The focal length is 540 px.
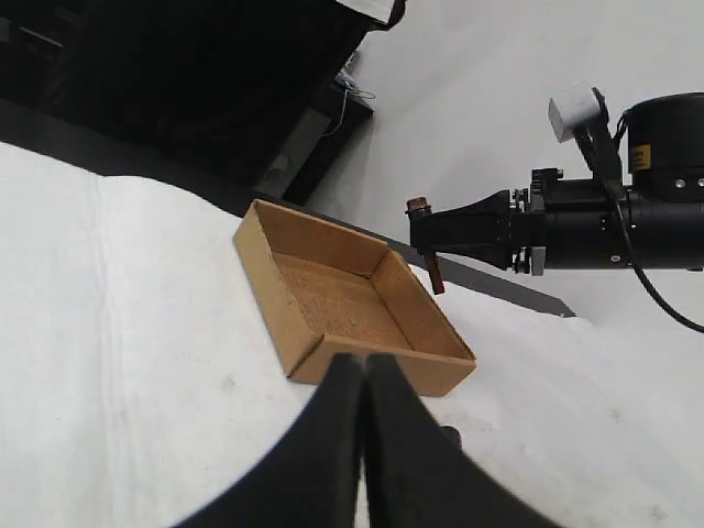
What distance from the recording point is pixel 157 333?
30.6 centimetres

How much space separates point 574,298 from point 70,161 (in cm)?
77.5

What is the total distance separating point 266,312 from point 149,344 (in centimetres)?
9.1

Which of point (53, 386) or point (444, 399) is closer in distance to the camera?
point (53, 386)

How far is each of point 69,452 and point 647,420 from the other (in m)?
0.659

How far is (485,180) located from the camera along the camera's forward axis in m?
1.113

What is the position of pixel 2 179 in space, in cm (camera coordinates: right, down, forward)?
(-21.6, -3.7, 33.9)

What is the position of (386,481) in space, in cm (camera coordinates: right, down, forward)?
(0.5, 3.2, 7.3)

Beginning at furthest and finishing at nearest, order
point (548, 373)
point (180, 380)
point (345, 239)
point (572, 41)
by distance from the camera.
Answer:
point (572, 41), point (548, 373), point (345, 239), point (180, 380)

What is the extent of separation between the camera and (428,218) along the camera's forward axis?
395mm

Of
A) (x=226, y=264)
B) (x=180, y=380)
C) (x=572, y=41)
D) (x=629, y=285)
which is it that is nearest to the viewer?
(x=180, y=380)

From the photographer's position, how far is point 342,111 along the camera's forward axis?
167.7 cm

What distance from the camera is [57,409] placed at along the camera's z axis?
23.5cm

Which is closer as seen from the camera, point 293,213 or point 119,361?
point 119,361

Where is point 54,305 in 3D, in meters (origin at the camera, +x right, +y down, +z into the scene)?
(-0.153, 0.033, 0.281)

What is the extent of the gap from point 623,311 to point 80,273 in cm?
77.5

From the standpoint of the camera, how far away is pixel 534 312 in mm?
760

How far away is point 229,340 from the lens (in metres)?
0.335

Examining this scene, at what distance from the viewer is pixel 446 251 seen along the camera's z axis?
1.285ft

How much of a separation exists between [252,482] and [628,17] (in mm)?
1062

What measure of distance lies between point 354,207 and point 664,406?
37.68 inches

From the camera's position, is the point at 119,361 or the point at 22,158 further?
the point at 22,158

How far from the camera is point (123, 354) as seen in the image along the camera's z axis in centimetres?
28.0
